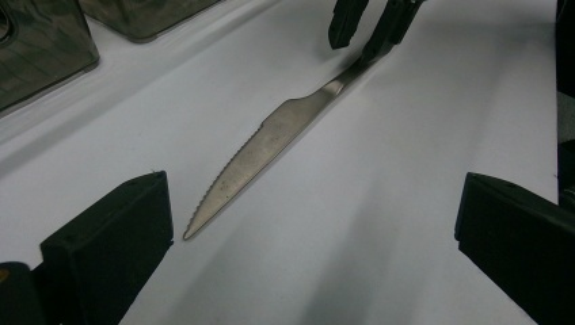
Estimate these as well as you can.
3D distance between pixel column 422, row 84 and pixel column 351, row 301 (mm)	161
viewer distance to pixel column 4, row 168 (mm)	129
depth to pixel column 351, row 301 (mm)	119
